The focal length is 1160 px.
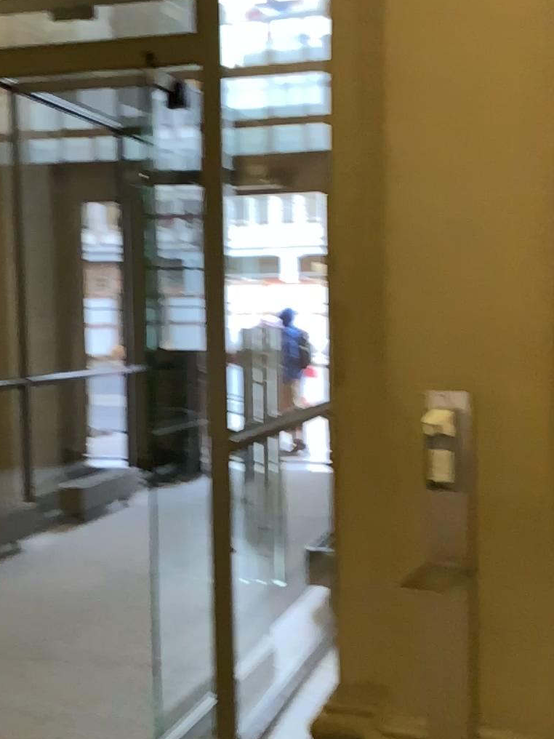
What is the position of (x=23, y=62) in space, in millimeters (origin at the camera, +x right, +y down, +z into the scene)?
(-875, -1060, 4061)

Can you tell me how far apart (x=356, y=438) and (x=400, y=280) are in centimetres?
57

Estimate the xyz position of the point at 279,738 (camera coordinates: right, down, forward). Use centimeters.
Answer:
(1, 135, 419)

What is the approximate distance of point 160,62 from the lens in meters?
4.06

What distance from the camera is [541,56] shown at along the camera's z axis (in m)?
3.44

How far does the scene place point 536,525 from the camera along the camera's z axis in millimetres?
3519

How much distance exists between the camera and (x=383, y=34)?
366 cm

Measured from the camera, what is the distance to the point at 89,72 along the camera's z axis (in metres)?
4.09

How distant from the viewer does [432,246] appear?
11.9 feet

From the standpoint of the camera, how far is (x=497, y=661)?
11.7 ft

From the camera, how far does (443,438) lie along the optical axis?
3.60 meters

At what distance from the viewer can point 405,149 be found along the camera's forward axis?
12.0ft

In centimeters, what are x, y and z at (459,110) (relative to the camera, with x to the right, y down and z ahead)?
(55, -78, 355)
